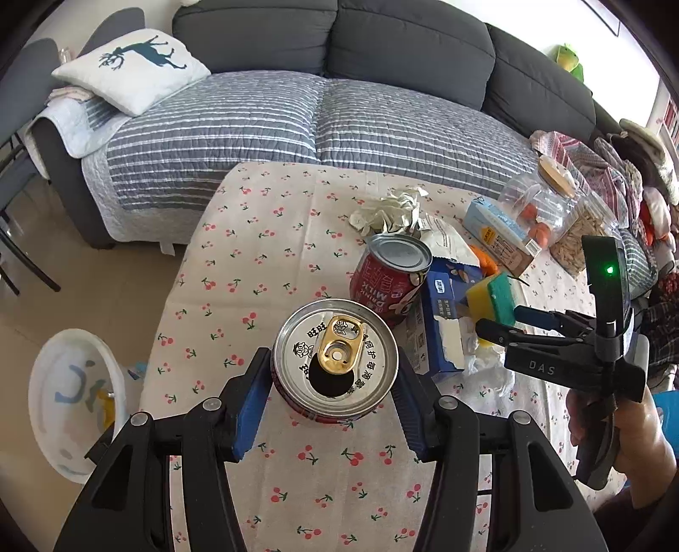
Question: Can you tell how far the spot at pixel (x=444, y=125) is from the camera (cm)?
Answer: about 46.7 cm

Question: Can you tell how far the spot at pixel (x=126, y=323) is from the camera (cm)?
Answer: about 51.9 cm

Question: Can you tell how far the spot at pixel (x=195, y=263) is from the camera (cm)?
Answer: about 26.7 cm

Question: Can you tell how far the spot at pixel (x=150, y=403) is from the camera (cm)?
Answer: about 17.9 cm

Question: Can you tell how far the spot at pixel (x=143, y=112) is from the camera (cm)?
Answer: about 36.2 cm

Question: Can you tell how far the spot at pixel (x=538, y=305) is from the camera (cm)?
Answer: about 28.2 cm

